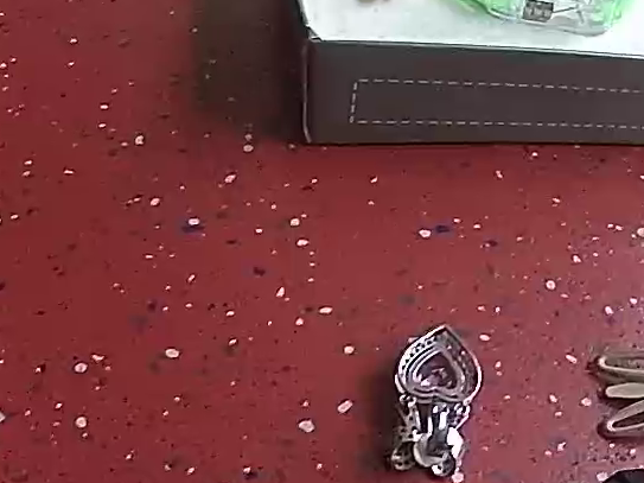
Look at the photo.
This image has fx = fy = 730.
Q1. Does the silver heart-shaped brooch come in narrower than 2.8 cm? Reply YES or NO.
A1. YES.

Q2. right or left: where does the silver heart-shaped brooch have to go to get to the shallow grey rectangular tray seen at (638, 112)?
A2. Right.

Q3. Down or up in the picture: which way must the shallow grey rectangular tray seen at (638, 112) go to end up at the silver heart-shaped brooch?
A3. Down.

